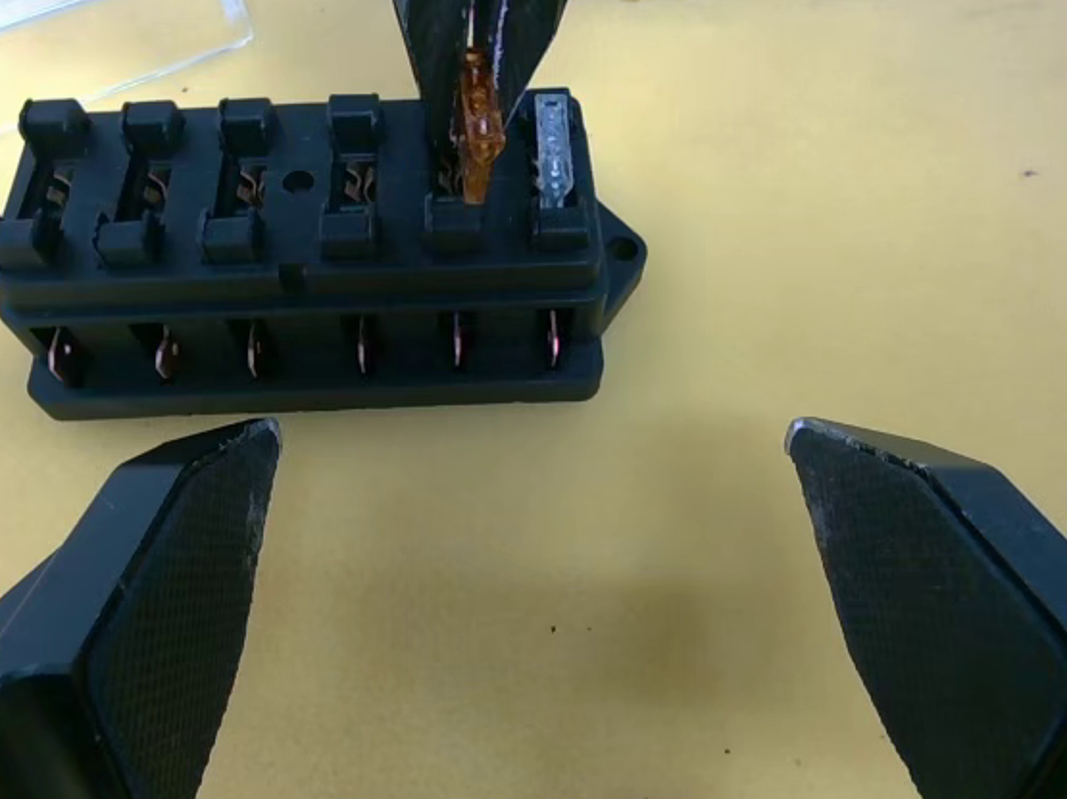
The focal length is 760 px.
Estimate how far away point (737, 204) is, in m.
0.140
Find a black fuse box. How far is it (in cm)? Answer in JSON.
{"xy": [239, 256], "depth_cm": 10.2}
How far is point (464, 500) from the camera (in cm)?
11.4
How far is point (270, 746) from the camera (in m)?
0.097
